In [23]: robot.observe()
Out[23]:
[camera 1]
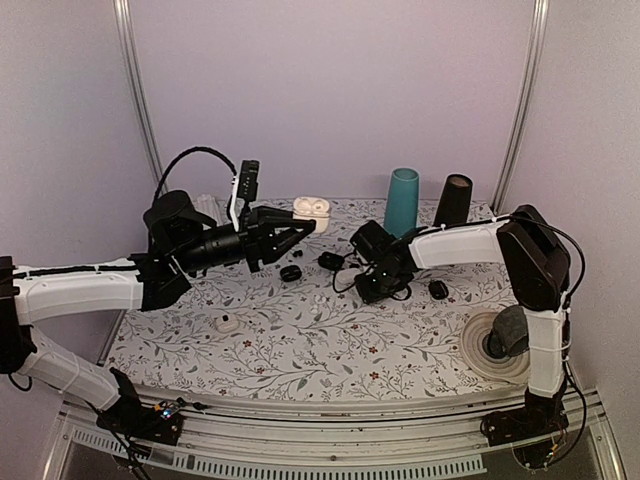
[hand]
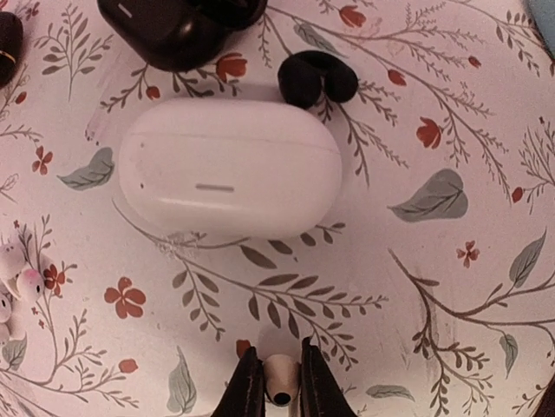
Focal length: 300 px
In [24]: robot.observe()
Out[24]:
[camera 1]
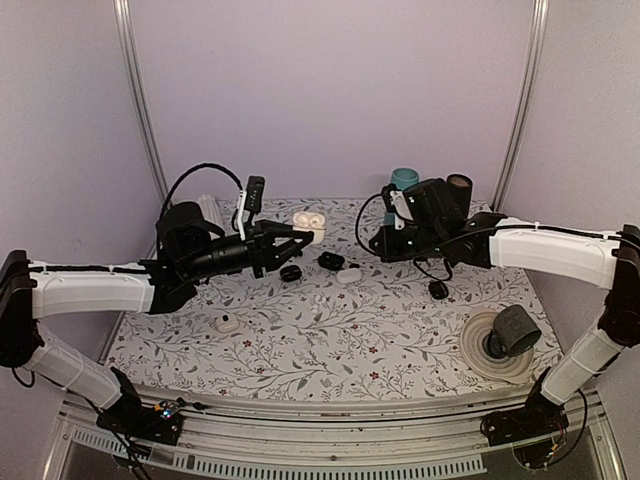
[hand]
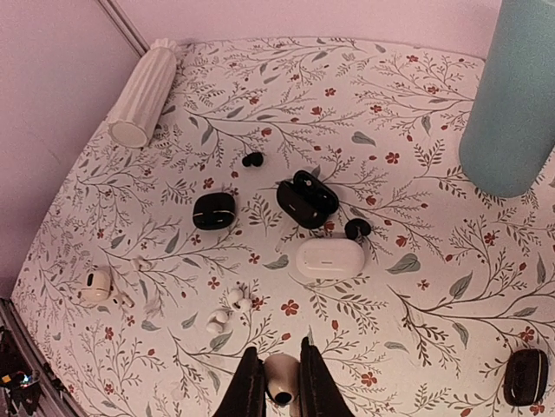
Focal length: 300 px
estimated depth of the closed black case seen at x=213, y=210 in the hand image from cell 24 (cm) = 33.3
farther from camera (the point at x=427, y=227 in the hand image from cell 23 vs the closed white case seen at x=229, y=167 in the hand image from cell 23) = point at x=427, y=227 in the hand image from cell 23
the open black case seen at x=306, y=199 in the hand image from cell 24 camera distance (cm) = 30.3
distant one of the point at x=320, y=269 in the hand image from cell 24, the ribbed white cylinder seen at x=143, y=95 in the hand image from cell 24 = ribbed white cylinder seen at x=143, y=95 in the hand image from cell 24
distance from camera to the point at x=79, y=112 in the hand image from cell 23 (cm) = 9.7
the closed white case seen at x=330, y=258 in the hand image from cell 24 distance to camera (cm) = 27.0
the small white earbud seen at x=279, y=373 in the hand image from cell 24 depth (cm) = 7.4
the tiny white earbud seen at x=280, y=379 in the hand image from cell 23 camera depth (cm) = 8.1
